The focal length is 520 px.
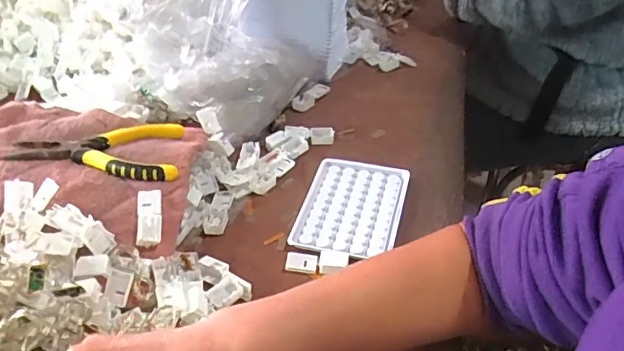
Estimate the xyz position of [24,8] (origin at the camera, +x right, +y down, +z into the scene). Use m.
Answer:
(-0.407, -0.236, 0.789)

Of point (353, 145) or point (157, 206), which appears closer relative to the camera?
point (157, 206)

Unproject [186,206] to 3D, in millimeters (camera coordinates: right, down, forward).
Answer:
(-117, 30, 495)

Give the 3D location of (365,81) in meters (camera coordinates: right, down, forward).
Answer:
(0.075, -0.127, 0.721)

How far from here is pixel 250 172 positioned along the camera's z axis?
0.556 m

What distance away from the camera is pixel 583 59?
2.808ft

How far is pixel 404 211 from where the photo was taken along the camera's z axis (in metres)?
0.510

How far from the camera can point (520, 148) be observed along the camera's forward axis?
3.082ft

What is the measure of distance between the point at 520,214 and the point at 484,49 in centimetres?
75.5

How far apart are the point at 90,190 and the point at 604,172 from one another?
409mm

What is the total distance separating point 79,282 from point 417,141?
38.6 cm

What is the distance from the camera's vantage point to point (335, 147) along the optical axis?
0.592 metres

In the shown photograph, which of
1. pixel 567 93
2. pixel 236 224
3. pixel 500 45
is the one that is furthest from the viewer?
pixel 500 45

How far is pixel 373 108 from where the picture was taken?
66.6 cm

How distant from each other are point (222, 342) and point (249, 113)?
330mm

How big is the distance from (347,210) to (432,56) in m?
0.365

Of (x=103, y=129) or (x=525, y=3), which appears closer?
(x=103, y=129)

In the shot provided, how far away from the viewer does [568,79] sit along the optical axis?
0.873 m

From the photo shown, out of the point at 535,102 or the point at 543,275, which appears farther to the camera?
the point at 535,102

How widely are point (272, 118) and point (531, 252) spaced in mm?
367

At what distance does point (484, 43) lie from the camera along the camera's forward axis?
0.993 meters

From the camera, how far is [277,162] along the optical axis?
569 millimetres

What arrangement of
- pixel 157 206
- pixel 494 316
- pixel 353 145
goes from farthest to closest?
pixel 353 145 > pixel 157 206 > pixel 494 316
